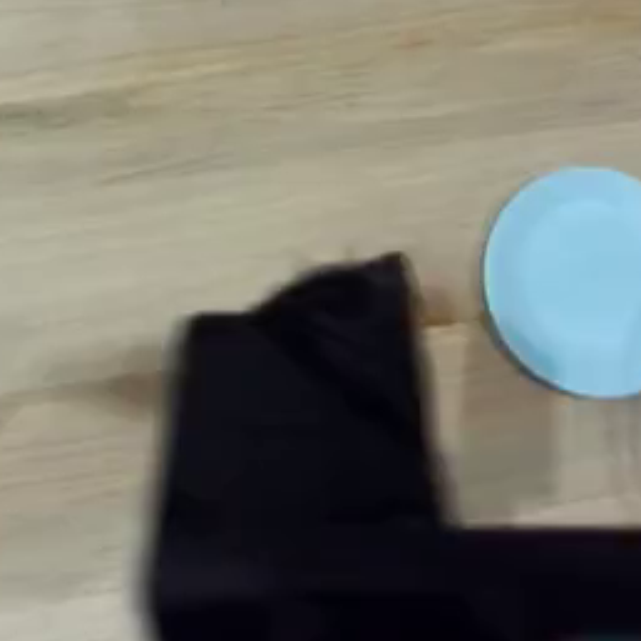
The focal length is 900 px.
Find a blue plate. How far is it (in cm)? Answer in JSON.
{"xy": [597, 281], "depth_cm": 45.1}
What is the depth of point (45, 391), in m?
0.409
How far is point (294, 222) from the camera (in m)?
0.443
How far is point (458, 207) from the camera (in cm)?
45.5
